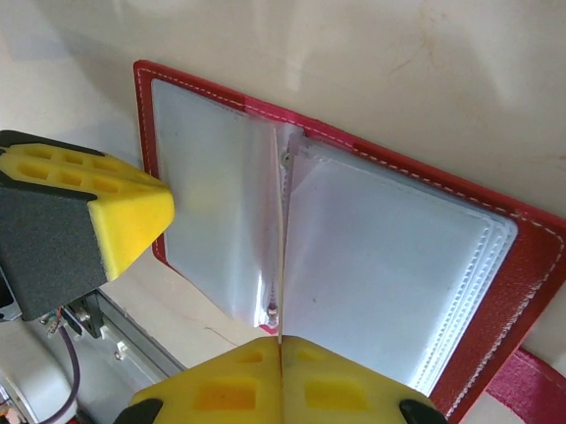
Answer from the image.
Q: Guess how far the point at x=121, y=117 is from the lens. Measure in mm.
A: 187 millimetres.
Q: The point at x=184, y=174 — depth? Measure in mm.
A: 158 millimetres.
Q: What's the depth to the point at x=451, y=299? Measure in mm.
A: 99 millimetres.
